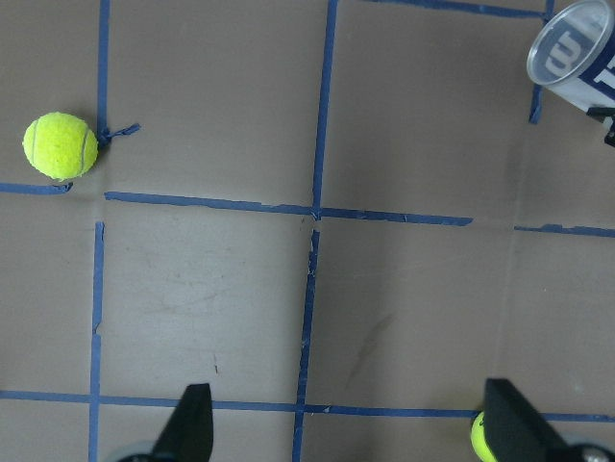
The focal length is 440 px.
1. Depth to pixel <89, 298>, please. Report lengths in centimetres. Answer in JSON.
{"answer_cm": 50.4}
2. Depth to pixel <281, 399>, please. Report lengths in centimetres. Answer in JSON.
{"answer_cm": 53.5}
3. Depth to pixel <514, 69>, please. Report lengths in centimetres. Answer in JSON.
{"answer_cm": 50.5}
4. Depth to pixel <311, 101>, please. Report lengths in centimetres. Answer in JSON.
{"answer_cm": 49.4}
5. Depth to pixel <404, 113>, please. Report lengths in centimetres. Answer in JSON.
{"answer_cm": 50.3}
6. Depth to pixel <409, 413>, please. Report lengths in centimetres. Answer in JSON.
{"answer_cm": 54.9}
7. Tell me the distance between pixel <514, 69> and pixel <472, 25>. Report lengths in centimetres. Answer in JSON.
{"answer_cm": 7.0}
